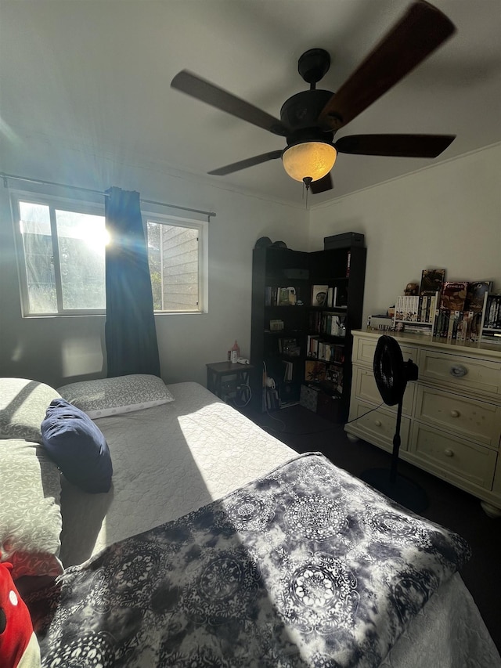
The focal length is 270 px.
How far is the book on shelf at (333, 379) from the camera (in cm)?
316.2
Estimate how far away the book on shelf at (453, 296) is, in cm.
220.3
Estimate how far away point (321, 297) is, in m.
3.273
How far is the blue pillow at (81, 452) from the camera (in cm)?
108.6
